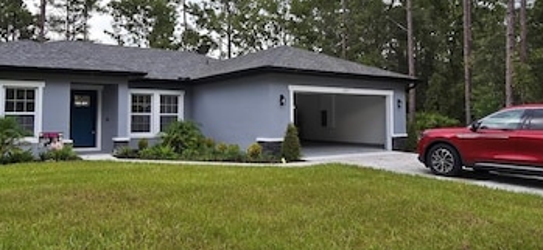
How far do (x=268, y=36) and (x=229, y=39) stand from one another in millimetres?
2871

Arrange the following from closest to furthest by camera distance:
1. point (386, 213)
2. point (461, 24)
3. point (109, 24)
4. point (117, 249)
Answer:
point (117, 249), point (386, 213), point (461, 24), point (109, 24)

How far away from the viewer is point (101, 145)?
12378 millimetres

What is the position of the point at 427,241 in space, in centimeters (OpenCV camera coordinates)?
(144, 108, 395)

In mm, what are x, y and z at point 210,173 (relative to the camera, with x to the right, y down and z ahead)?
(-1185, 911, 7802)

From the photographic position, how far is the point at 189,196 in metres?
5.62

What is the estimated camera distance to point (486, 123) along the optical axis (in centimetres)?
798

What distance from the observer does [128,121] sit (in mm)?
12200

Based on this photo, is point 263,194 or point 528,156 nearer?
point 263,194

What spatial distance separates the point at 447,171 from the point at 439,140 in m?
0.63

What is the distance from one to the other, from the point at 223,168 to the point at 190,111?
5.96 meters

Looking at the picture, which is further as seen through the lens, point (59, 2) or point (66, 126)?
point (59, 2)

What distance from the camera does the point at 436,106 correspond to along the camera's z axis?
21.2m

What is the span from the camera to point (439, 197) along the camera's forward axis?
5864 mm

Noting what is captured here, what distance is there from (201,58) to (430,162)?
10982mm

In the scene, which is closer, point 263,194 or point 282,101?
point 263,194

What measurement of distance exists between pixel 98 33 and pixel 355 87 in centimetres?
2209

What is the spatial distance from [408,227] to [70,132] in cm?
1088

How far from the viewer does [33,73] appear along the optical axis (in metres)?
10.4

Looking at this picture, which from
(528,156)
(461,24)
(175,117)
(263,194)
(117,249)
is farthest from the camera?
(461,24)

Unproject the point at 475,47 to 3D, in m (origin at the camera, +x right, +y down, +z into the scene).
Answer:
(9.19, -3.57, 18.85)

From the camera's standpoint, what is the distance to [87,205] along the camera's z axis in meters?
4.96

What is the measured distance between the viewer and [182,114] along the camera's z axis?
1384cm
